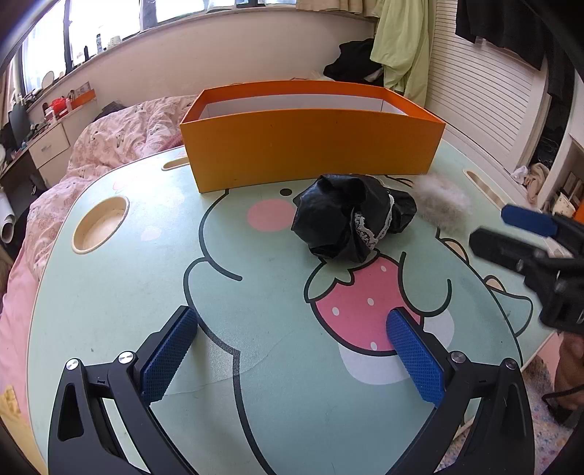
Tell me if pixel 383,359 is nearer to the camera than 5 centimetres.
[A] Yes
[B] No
B
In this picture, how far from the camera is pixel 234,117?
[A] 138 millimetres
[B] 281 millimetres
A
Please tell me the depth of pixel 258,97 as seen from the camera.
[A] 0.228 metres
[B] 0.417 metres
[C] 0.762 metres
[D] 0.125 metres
A
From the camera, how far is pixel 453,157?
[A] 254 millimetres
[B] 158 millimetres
A
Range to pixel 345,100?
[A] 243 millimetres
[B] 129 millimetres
A
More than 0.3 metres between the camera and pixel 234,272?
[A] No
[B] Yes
A
